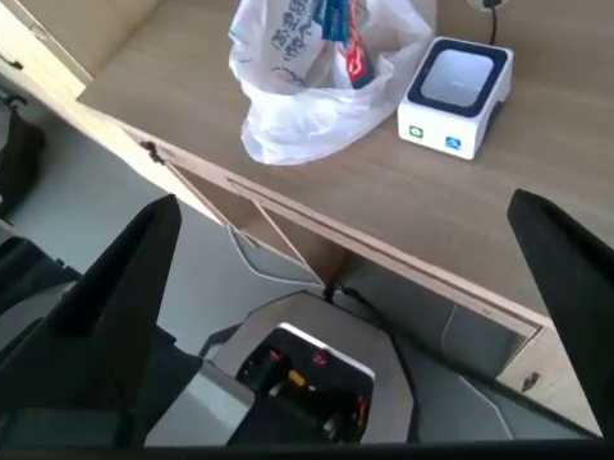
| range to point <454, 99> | 44.9 cm |
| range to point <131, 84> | 72.2 cm |
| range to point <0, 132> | 164.5 cm |
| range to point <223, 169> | 57.5 cm |
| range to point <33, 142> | 180.7 cm |
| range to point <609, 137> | 44.1 cm |
